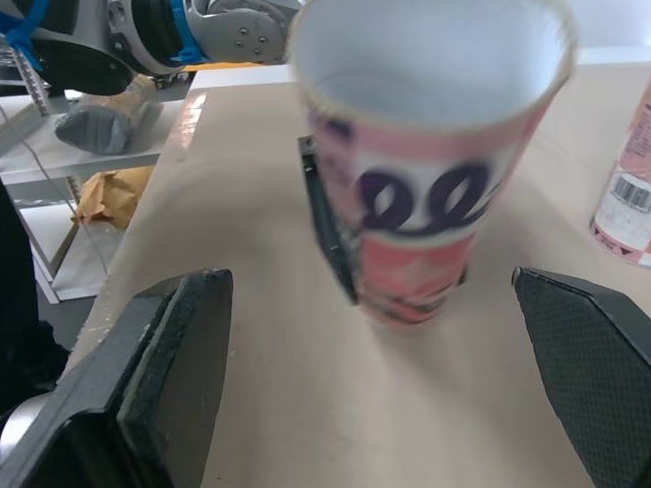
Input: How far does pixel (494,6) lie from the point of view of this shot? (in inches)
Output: 4.4 inches
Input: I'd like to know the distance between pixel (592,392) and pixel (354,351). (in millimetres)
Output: 143 millimetres
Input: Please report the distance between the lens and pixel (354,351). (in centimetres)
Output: 20.9 centimetres
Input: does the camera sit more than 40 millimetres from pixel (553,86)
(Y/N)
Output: Y
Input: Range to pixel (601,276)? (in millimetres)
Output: 250 millimetres
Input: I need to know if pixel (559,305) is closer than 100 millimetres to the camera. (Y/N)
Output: Y
